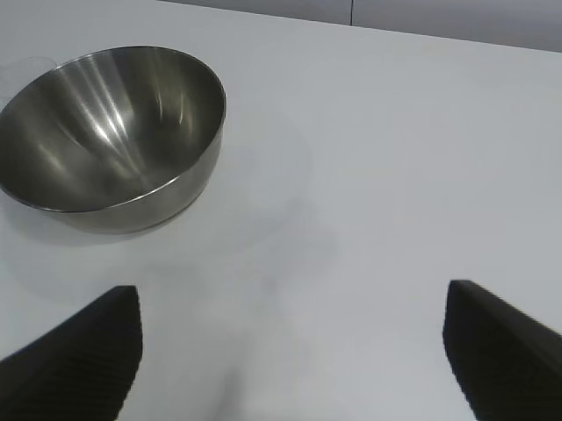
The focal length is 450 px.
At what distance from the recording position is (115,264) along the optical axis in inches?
16.33

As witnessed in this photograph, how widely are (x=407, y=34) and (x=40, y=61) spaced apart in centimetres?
51.1

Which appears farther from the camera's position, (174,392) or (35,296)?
(35,296)

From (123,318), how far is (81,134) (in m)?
0.416

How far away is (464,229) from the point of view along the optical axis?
430mm

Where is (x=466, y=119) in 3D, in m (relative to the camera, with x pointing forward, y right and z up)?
(0.529, 0.212, 0.094)

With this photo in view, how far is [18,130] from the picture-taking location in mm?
428

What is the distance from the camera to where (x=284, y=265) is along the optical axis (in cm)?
41.0

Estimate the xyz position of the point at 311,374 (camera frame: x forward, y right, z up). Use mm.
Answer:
(347, 21, -134)

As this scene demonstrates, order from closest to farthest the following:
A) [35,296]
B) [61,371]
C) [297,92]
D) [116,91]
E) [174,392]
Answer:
[61,371] → [174,392] → [35,296] → [116,91] → [297,92]

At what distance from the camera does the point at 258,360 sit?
355 millimetres

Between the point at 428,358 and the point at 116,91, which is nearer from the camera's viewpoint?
the point at 428,358

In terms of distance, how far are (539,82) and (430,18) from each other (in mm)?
181

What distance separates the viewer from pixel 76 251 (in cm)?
42.5

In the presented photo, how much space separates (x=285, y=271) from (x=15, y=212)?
0.923 feet

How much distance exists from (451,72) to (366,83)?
113mm

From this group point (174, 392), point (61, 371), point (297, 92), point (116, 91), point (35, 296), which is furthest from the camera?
point (297, 92)

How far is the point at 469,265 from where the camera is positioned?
40.4 cm

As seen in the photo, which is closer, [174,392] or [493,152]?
[174,392]

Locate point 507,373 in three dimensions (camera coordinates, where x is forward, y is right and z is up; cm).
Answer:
(9.2, 4.5, -3.5)

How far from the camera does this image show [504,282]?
1.289 ft

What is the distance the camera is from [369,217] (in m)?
0.442

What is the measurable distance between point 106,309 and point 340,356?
28.4 centimetres
